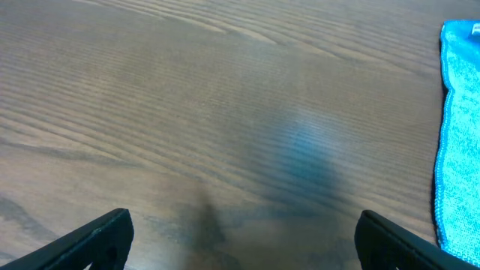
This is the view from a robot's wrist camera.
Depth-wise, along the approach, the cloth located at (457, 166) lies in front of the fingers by 0.108 m.
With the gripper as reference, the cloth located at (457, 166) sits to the right.
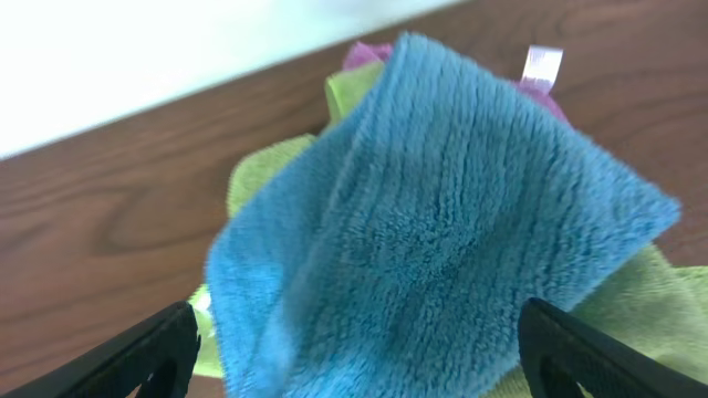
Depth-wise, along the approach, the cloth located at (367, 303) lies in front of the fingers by 0.035 m.
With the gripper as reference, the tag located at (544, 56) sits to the right.
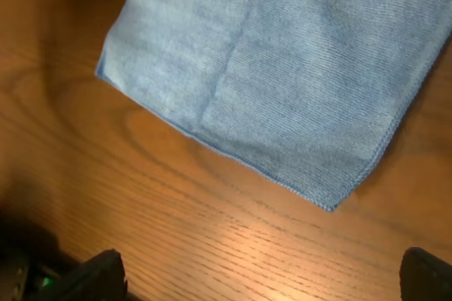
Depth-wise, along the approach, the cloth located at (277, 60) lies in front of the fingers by 0.199 m.
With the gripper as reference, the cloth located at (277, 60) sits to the right.
